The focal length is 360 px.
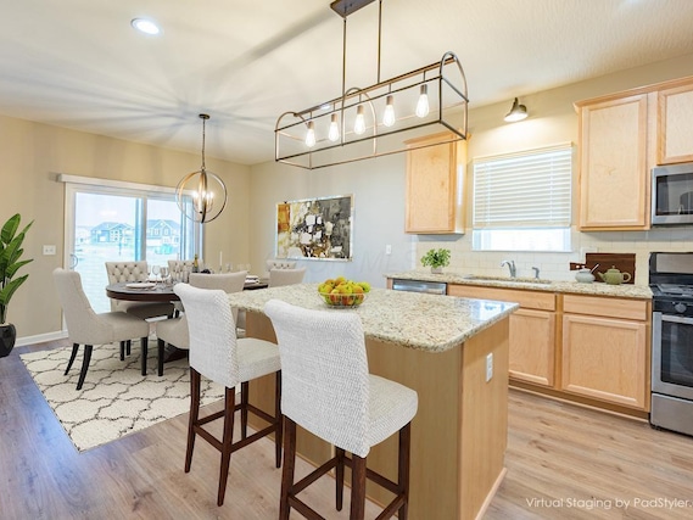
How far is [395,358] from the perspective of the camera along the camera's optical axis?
1.66 metres

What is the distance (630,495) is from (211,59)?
380cm

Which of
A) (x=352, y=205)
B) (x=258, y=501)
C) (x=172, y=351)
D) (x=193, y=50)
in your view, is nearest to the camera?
(x=258, y=501)

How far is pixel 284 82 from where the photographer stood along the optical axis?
3195 mm

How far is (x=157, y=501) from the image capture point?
5.64 ft

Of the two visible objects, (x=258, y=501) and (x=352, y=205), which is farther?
(x=352, y=205)

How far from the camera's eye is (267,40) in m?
2.54

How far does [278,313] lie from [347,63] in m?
2.40

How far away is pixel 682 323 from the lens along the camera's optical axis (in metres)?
2.36

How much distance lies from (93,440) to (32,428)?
497 mm

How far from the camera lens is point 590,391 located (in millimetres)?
2693

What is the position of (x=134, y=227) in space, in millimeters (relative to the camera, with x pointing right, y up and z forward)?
(-3046, 471, 5139)

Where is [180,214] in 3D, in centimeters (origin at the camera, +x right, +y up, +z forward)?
(-262, 71, 566)

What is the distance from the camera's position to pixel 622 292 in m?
2.54

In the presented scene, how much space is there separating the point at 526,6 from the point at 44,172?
5.15 meters

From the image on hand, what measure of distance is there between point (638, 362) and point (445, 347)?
2.21 metres

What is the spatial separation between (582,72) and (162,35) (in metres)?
3.25

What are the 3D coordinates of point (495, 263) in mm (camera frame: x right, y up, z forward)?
(1496, -37, 3673)

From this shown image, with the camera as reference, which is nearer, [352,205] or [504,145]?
[504,145]

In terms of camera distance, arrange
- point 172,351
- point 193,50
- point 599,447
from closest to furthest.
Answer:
point 599,447
point 193,50
point 172,351

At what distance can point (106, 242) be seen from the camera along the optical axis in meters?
4.85

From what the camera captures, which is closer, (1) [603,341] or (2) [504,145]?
(1) [603,341]

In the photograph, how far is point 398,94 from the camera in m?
3.40
